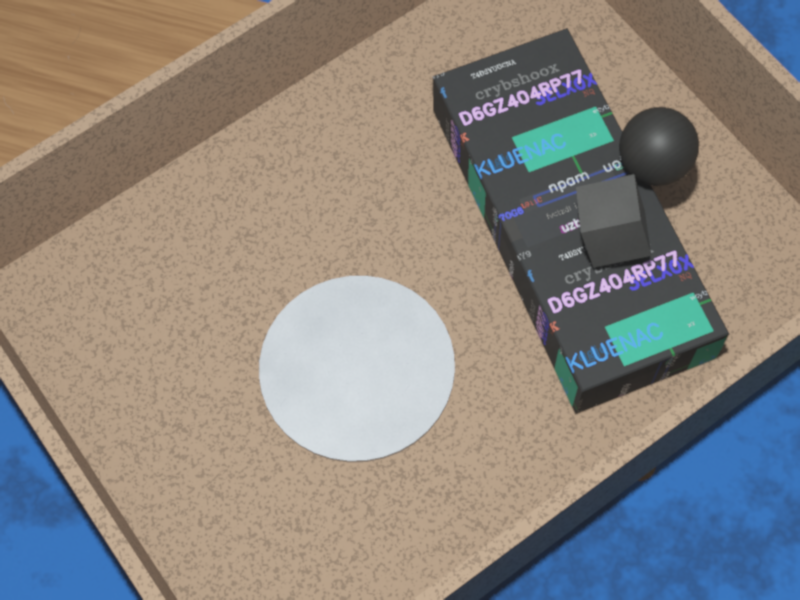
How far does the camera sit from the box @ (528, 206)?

68.1cm

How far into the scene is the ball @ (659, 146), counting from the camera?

65.2cm

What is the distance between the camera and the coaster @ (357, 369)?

68.7cm

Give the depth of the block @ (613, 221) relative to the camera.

63.5cm

